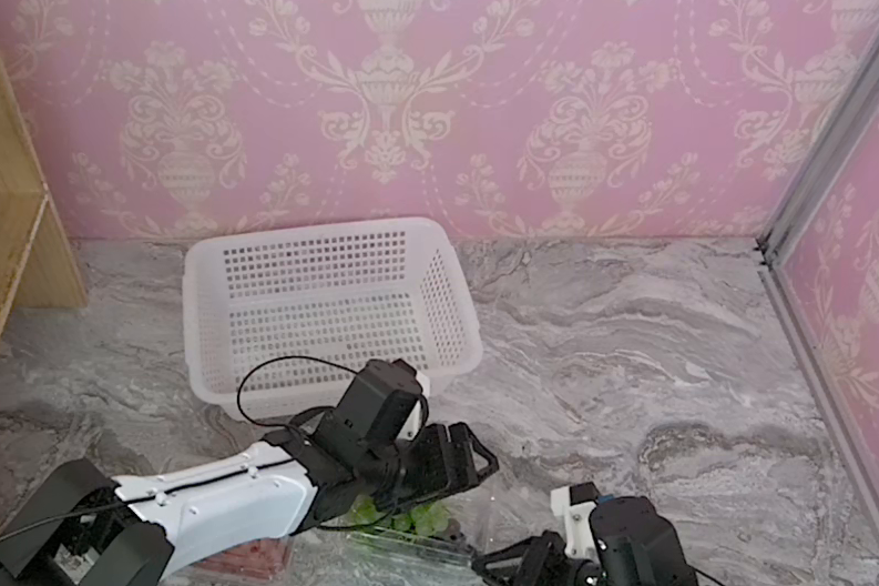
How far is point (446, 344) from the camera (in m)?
1.06
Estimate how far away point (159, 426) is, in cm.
104.3
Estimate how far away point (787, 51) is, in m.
1.02
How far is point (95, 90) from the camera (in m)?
1.07
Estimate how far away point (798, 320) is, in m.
1.20
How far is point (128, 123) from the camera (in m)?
1.10
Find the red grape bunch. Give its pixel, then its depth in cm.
(263, 557), 85.9 cm
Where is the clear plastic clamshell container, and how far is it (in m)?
(257, 548), 0.865 m
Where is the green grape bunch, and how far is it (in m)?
(427, 521), 0.894 m
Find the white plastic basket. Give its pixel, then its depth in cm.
(272, 317), 113.7 cm
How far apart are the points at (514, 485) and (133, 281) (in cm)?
60.6
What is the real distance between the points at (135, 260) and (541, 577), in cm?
74.4
